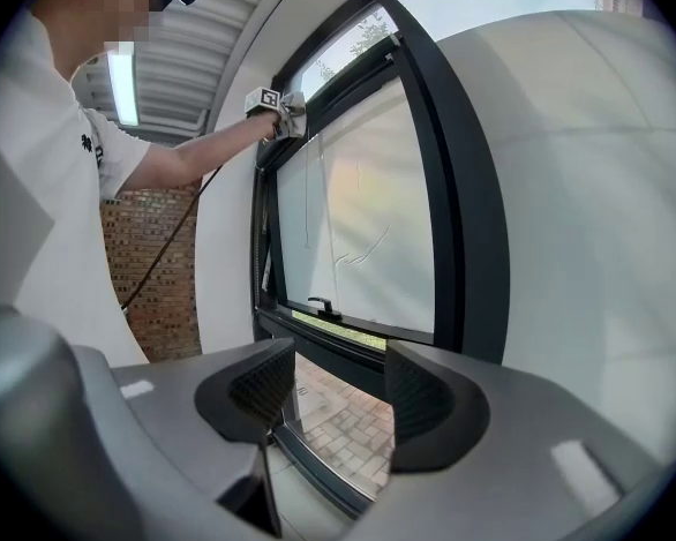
how far is it point column 267, row 159 to point column 186, row 237
A: 77.7 cm
B: 148.8 cm
B

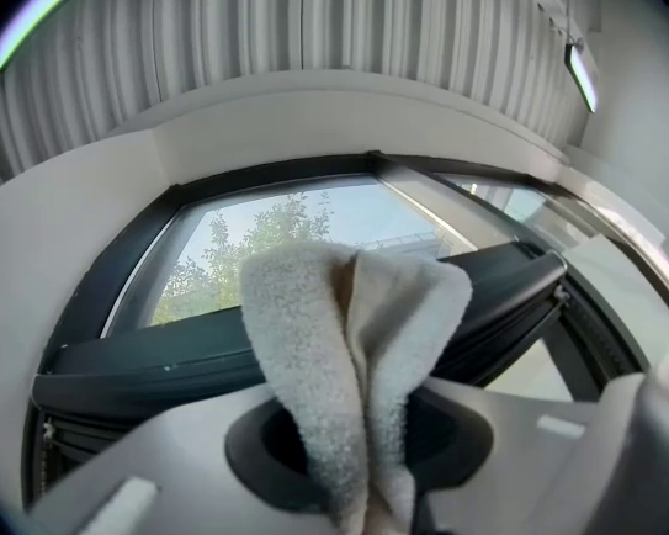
how far is it point column 333, row 335 to point column 307, row 347
Answer in centimeters.
1.1 cm

